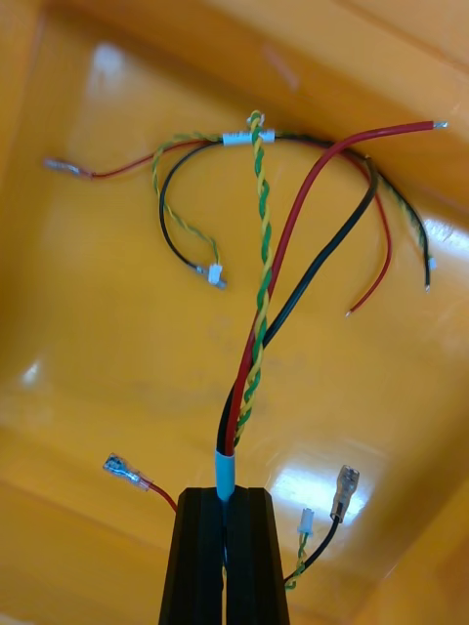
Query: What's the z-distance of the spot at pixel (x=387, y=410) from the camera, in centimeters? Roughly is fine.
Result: 21
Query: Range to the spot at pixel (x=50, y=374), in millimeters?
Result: 220
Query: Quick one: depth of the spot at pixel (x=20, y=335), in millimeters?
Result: 213
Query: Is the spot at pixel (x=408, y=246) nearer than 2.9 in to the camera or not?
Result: no
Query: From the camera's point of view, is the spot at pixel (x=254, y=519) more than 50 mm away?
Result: yes
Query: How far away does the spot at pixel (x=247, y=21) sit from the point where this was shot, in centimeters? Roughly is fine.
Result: 11
